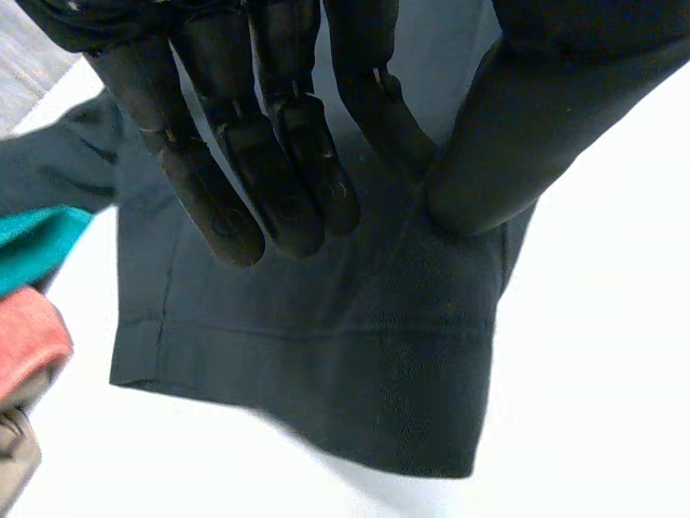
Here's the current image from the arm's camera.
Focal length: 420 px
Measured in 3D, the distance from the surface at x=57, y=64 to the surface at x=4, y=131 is 12.0 cm.
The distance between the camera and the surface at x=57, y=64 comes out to 59.8 cm.
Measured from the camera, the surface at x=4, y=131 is 57.2 cm away.
